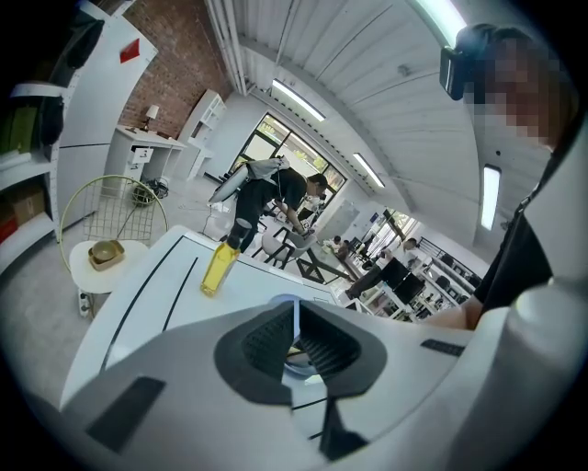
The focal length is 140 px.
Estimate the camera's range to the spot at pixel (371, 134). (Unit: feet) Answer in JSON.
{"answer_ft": 7.0}
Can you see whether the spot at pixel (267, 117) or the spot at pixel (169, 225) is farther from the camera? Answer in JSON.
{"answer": "spot at pixel (267, 117)"}
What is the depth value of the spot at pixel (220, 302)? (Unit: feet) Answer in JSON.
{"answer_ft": 1.0}
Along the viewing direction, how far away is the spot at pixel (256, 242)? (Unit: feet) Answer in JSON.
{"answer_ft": 7.5}
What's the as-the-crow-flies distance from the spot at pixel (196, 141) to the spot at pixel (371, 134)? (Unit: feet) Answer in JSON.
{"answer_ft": 12.0}
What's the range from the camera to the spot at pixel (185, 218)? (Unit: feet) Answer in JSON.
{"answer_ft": 5.2}
